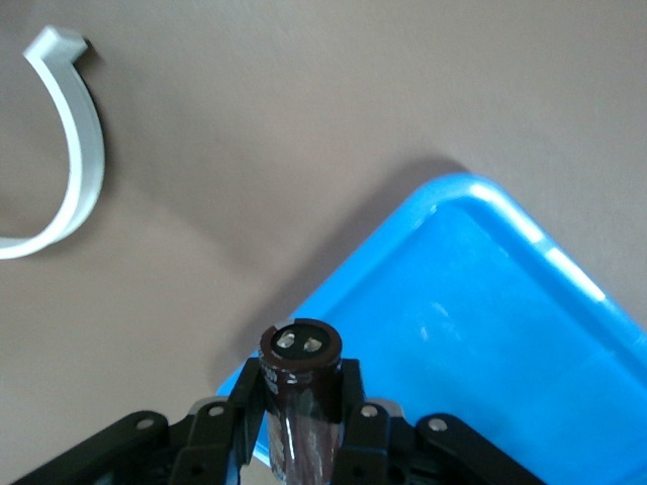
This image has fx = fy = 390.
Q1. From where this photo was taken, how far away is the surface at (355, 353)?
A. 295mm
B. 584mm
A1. A

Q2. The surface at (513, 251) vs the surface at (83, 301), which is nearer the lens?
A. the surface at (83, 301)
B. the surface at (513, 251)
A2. B

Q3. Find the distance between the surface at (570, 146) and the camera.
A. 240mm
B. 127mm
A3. A

